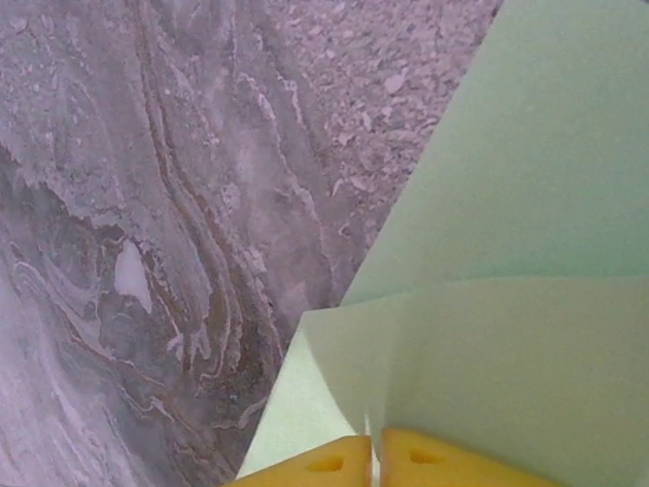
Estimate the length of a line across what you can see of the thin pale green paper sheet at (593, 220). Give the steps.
Real span ≈ 6.0 cm
Edges: (537, 471), (643, 4)
Span in pixels = √((643 - 537)² + (471 - 4)²) = 479 px
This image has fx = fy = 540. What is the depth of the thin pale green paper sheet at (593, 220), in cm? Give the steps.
Depth = focal length · real span / span in pixels = 540 · 6.0 / 479 = 6.8 cm
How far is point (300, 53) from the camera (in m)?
0.099
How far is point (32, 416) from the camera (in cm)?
22.4
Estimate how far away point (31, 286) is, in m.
0.206
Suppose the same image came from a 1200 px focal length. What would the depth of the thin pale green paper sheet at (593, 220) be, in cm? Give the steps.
Depth = focal length · real span / span in pixels = 1200 · 6.0 / 479 = 15.0 cm
